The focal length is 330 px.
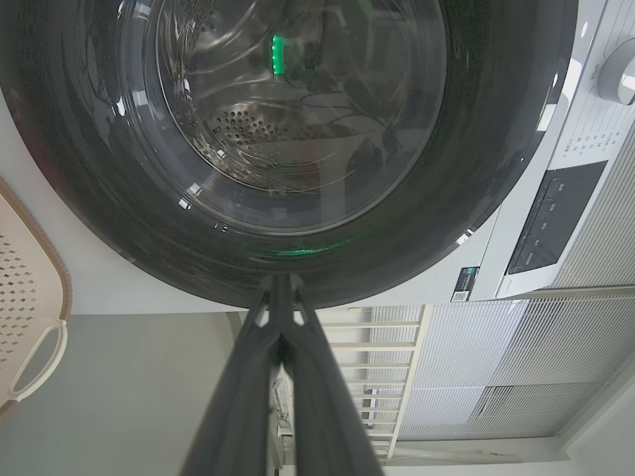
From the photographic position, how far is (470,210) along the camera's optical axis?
35.3 cm

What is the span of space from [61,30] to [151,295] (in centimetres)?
35.5

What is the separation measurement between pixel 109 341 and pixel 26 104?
24.58 inches

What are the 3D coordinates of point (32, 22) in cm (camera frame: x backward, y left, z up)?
(-23.2, 23.8, 18.2)

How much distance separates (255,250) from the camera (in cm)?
39.5

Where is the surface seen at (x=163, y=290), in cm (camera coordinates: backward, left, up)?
(-46.8, 23.3, -8.0)

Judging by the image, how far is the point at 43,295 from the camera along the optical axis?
0.41 m

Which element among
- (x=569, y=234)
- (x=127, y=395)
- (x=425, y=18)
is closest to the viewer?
(x=425, y=18)

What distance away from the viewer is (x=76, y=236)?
0.40 metres

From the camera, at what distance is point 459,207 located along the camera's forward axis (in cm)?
35.4

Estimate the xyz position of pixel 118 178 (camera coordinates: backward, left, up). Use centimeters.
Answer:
(-32.3, 21.3, 6.3)

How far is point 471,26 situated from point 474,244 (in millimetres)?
253

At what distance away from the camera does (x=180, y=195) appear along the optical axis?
1.208ft

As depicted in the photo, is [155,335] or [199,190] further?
[155,335]

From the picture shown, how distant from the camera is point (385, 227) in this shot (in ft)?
1.26

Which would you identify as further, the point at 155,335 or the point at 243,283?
the point at 155,335

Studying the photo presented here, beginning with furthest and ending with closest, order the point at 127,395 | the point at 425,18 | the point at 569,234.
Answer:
1. the point at 127,395
2. the point at 569,234
3. the point at 425,18

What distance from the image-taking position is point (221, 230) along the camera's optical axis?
38.3 cm

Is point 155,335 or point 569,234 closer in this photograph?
point 569,234

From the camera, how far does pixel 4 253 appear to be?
379mm

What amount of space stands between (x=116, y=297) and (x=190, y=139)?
0.936 feet

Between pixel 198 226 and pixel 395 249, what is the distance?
23.4cm

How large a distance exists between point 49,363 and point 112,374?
0.41 m
